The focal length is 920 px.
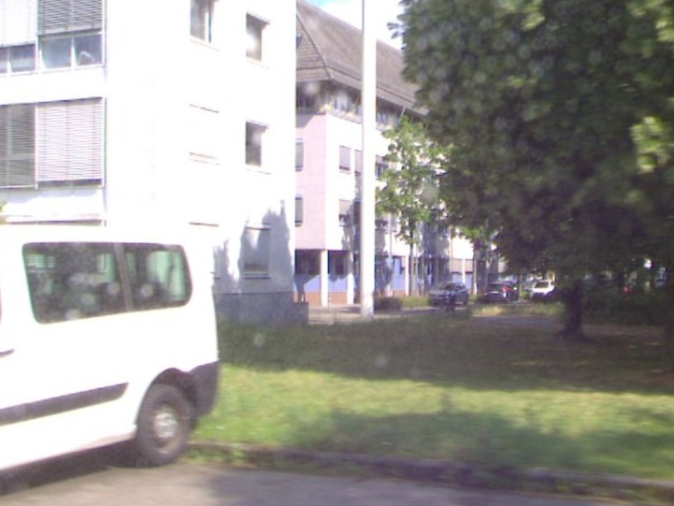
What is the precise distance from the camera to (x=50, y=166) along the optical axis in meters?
24.9

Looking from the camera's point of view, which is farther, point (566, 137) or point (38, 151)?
point (38, 151)

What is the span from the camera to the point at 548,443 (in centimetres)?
790

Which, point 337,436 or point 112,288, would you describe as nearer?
point 337,436

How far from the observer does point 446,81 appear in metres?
12.8

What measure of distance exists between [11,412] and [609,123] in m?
7.83

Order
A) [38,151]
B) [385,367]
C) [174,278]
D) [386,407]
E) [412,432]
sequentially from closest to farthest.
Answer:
[412,432] < [174,278] < [386,407] < [385,367] < [38,151]

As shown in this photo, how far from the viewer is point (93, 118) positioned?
24451 millimetres

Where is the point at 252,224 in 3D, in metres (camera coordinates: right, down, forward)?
(-2.55, -0.81, 27.95)

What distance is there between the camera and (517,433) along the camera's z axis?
8754 millimetres

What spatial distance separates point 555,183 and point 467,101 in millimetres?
1580

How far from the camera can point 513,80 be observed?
38.7 ft

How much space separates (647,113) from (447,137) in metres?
3.35

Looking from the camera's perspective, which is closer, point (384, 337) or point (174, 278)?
point (174, 278)

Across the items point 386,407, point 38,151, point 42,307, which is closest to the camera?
point 42,307

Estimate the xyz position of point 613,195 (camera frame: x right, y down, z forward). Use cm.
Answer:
(328, -65, 1084)

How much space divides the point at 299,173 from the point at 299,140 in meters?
1.75

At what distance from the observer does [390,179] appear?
5498cm

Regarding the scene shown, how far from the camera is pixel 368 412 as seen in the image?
10.1m

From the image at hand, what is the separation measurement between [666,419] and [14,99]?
20800 mm

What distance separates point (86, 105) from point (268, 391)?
14913 mm

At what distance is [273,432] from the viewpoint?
8281 millimetres

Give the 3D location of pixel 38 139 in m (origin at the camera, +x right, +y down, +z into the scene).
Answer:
(-8.09, -2.94, 25.08)
